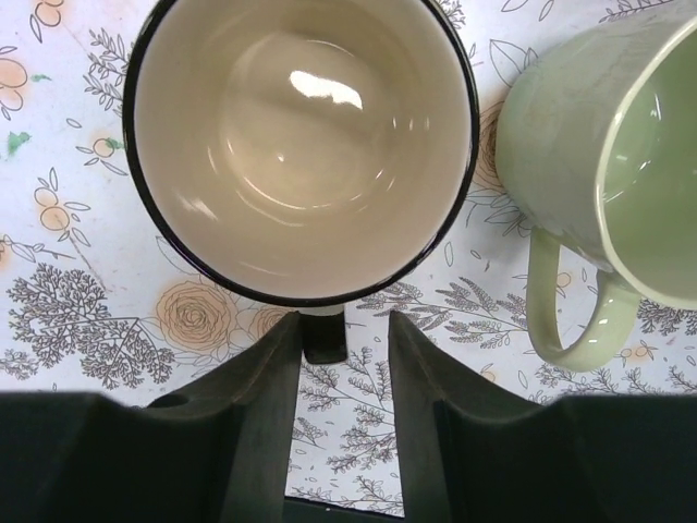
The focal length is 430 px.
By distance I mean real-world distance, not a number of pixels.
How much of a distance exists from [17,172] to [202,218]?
0.12m

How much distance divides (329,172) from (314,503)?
8.13 inches

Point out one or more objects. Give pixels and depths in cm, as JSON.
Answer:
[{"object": "pale green mug", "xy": [566, 142], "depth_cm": 12.6}, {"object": "dark handle", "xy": [323, 338], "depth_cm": 14.8}, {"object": "floral cloth", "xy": [65, 294], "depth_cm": 20.8}]

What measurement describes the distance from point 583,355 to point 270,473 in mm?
110

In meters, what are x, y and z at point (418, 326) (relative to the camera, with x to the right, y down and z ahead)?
(0.037, 0.032, 0.227)

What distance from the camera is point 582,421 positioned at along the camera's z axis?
0.108 ft

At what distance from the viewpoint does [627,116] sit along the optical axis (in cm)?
19.3

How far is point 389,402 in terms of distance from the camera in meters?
0.24

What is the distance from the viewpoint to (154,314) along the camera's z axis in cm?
21.5

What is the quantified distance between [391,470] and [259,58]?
237 millimetres

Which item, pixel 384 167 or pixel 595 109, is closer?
pixel 595 109

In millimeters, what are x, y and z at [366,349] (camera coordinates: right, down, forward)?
(9, 44, 230)

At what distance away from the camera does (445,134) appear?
11.6 cm

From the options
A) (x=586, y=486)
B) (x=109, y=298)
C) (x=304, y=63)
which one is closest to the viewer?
(x=586, y=486)

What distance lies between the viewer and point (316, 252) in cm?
13.6

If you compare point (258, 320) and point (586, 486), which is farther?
point (258, 320)

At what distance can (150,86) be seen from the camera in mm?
103

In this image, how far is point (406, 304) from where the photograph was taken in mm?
222
